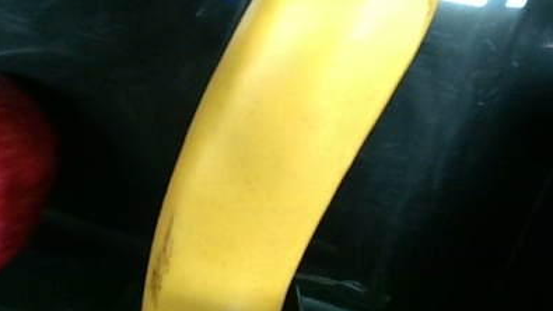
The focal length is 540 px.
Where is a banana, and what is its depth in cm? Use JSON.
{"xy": [326, 39], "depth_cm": 10.5}
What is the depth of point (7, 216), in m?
0.17
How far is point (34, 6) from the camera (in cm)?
21.1
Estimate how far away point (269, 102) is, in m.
0.11
